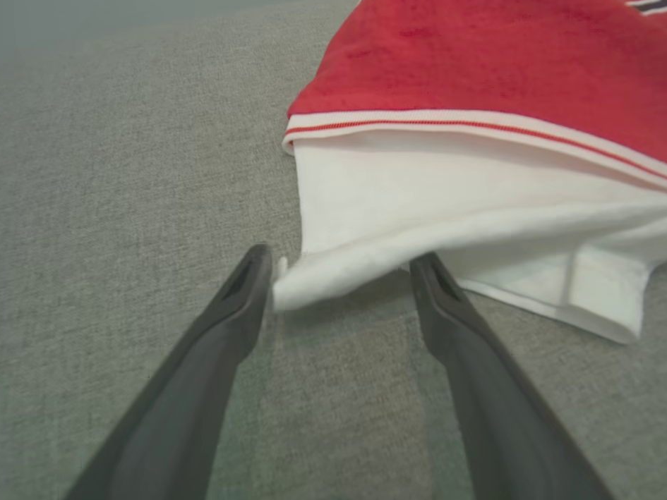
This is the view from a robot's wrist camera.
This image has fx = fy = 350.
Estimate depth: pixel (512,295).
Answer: 11 cm.
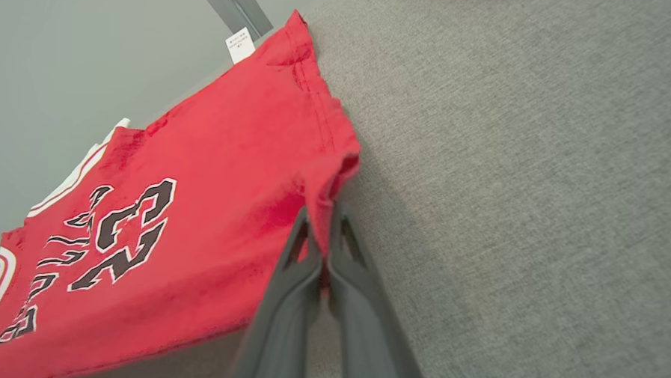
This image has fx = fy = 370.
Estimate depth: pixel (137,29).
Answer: 63 cm.
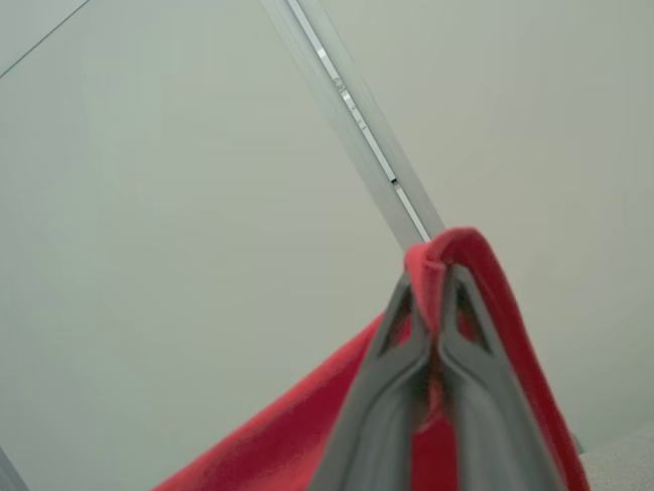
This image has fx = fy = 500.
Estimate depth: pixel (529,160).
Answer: 61 cm.
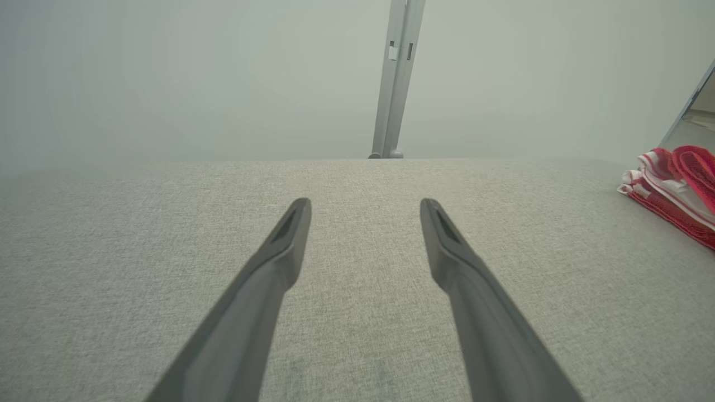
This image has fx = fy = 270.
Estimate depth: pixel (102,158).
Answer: 54 cm.
